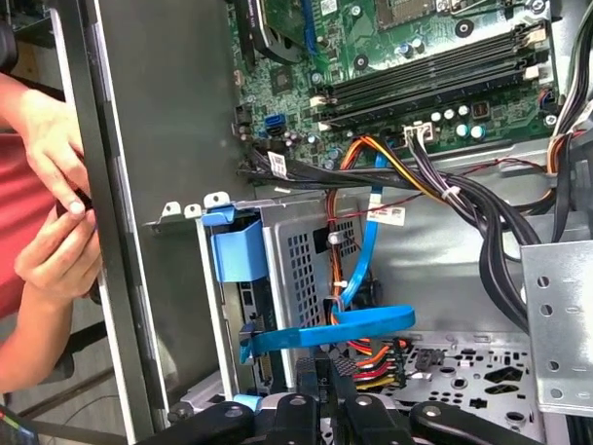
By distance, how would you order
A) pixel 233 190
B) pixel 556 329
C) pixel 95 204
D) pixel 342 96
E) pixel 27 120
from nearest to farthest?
pixel 556 329 < pixel 95 204 < pixel 342 96 < pixel 233 190 < pixel 27 120

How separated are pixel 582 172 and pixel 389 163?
0.362ft

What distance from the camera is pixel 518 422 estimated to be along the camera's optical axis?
19.6 cm

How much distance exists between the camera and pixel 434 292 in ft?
1.022

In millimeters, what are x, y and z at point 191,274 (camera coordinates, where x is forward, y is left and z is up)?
(286, 78, -38)

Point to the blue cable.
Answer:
(351, 324)

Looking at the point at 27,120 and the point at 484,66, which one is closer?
the point at 484,66

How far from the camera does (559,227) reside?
19.2 cm

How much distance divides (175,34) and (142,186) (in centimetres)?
13.3

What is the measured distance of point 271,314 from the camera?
0.213 metres

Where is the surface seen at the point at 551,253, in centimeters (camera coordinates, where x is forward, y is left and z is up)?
(13.0, -8.7, -1.1)

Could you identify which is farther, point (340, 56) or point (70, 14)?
point (340, 56)

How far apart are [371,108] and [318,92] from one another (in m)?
0.043

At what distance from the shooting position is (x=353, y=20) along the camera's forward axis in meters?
0.303

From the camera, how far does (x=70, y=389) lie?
123.4 centimetres

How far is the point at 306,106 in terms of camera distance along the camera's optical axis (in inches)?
12.99

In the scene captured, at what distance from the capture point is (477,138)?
267mm

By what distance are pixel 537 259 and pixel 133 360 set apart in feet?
0.711
